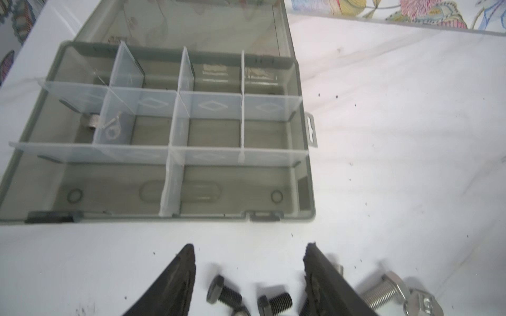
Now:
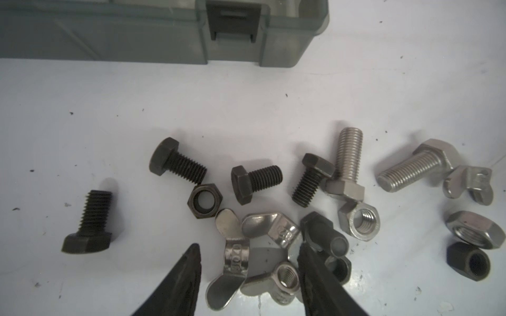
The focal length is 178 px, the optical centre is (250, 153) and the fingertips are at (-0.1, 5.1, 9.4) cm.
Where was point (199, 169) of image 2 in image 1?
[238, 298]
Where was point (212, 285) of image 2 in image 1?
out of view
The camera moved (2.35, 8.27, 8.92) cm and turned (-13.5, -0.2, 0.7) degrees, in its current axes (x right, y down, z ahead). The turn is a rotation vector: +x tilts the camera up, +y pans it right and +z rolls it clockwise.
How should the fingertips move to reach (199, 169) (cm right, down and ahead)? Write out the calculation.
In image 1: (238, 298)
Lens distortion: small, but non-square pixels can throw off triangulation
Depth ≈ 12.0 cm
Right of the camera = (x − centre x) × depth / focal length = (199 − 250) × 12.0 / 178 = -3.4 cm
Down from the camera = (y − centre y) × depth / focal length = (169 − 153) × 12.0 / 178 = 1.1 cm
From the fingertips = (right, down, depth) − fingertips = (-3.4, 1.1, 12.0) − (-0.1, 5.1, 9.4) = (-3.3, -4.0, 2.6) cm
Is that point where the fingertips would close? no
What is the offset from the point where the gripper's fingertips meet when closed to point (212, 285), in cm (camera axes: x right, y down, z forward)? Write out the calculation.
In image 1: out of view, so can't triangulate
Depth ≈ 11.1 cm
Right of the camera ≈ -2.4 cm
Down from the camera ≈ 7.7 cm
From the fingertips = (right, down, depth) − fingertips = (-2.4, 7.7, 11.1) − (-0.1, 5.1, 9.4) = (-2.3, 2.6, 1.7) cm
Is that point where the fingertips would close? no
